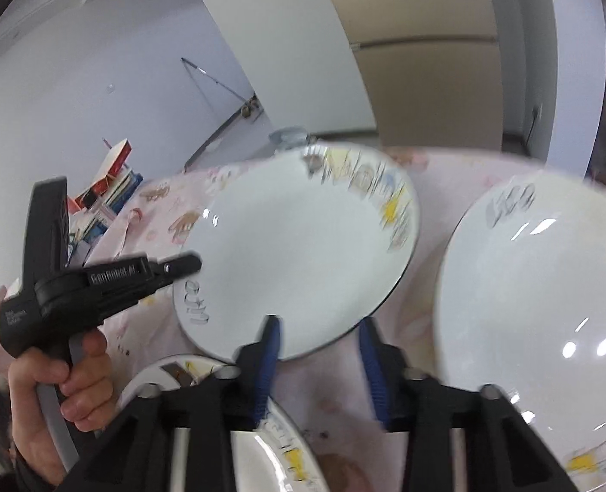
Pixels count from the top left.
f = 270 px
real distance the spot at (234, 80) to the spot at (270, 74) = 175 centimeters
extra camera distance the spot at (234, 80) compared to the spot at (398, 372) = 269 centimeters
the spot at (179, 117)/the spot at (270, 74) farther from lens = the spot at (179, 117)
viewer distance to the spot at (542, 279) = 12 centimeters
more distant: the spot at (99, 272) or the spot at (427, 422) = the spot at (99, 272)
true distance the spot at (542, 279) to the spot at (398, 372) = 13 centimeters
